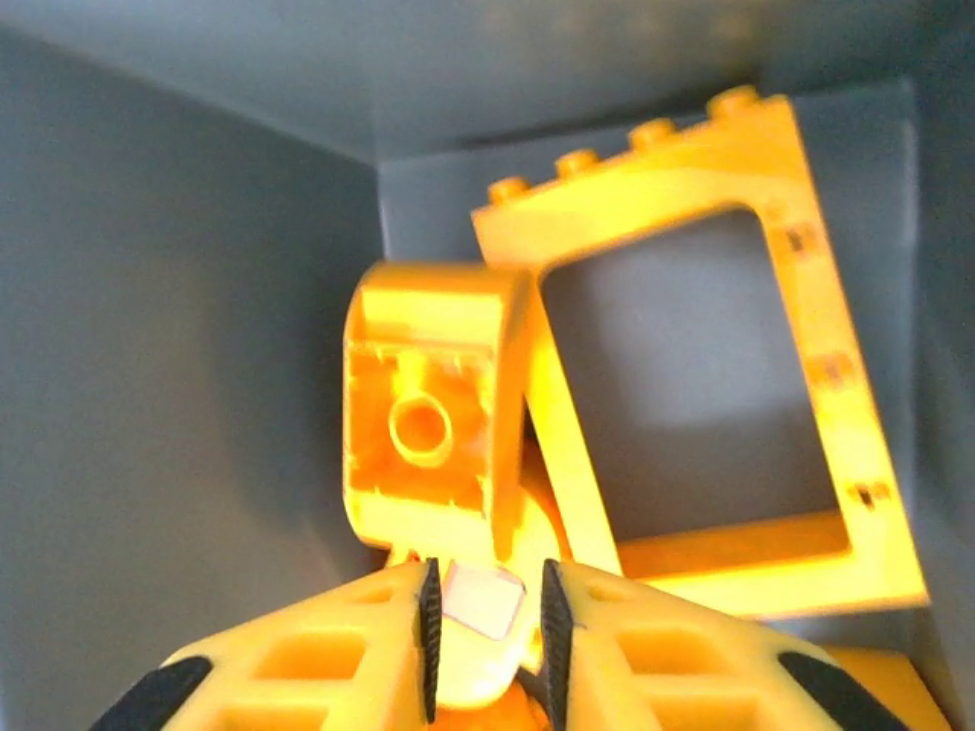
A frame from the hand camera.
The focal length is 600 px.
**Let's figure out how wide the yellow lego at pixel column 844, row 559 is. Report lengths in centimeters. Return JSON.**
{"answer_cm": 6.3}

**Measure longest side of the yellow lego at pixel column 844, row 559. Report lengths in centimeters. Return JSON.**
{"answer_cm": 9.6}

**Find the distance between the yellow lego at pixel column 844, row 559 and the camera. Report lengths in centimeters. Return JSON.**
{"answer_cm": 11.4}

